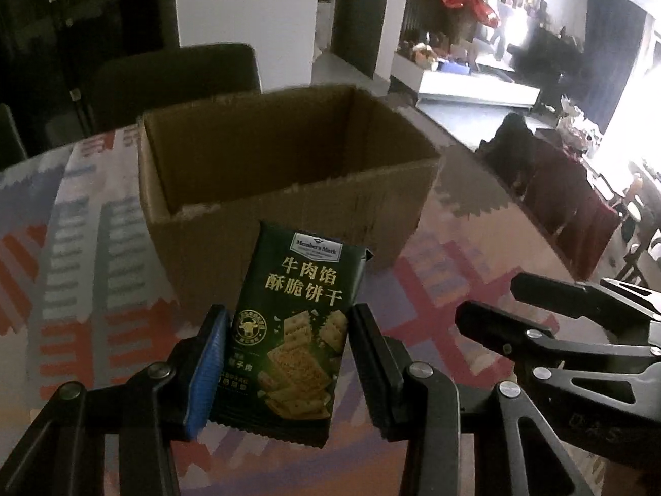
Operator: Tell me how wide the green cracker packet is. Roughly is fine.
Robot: roughly 0.04 meters
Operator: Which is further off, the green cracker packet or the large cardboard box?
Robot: The more distant is the large cardboard box.
